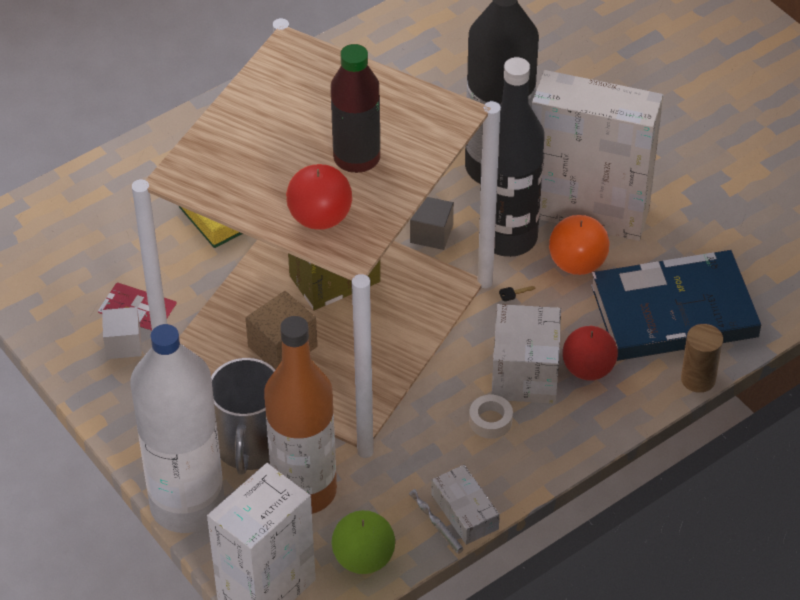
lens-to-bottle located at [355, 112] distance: 245 cm
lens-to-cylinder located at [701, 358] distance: 266 cm
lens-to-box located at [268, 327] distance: 270 cm
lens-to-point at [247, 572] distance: 242 cm
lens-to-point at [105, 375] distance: 273 cm
